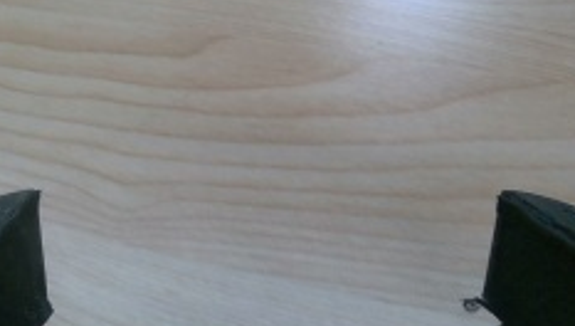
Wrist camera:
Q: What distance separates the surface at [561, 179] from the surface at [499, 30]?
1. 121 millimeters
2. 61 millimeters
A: 2
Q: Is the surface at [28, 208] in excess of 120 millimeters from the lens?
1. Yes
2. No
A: 2
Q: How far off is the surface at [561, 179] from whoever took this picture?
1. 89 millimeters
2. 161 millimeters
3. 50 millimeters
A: 2
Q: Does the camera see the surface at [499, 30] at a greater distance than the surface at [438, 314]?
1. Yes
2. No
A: 1
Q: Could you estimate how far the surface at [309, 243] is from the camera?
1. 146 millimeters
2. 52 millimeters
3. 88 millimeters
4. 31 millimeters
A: 1
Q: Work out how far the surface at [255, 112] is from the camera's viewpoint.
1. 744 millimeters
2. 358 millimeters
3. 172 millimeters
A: 3
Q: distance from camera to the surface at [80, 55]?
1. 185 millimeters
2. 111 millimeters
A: 1
